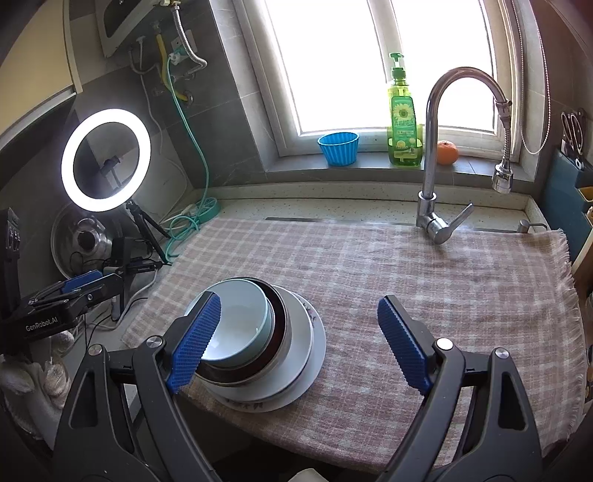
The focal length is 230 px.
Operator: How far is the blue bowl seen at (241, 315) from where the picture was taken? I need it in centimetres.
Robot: The camera is separated from the blue bowl seen at (241, 315) by 22.9 cm.
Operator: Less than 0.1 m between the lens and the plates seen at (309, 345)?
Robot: no
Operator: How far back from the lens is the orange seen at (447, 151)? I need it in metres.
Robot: Relative to the camera, the orange seen at (447, 151) sits at a depth of 0.447 m.
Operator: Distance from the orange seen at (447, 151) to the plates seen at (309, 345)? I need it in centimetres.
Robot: From the plates seen at (309, 345) to the orange seen at (447, 151) it is 52.6 cm.
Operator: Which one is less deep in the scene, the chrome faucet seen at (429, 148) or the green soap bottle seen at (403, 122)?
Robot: Out of the chrome faucet seen at (429, 148) and the green soap bottle seen at (403, 122), closest to the camera is the chrome faucet.
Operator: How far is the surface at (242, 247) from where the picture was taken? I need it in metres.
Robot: From the lens, the surface at (242, 247) is about 0.510 m away.
